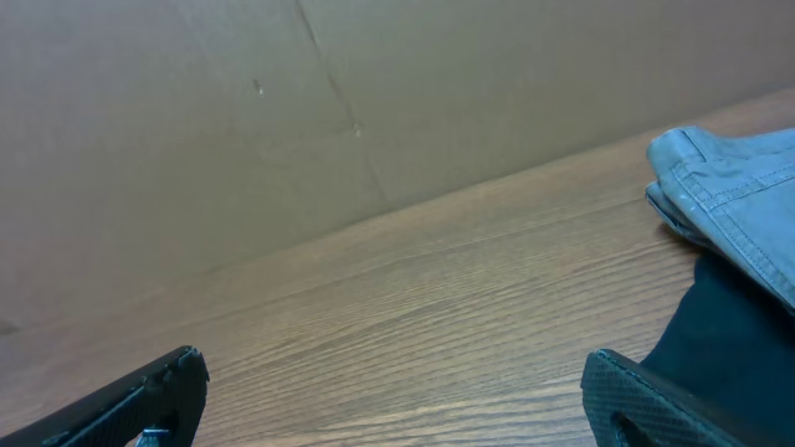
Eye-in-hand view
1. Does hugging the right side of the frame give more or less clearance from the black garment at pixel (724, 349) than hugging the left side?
Less
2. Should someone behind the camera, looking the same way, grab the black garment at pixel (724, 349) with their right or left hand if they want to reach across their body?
Left
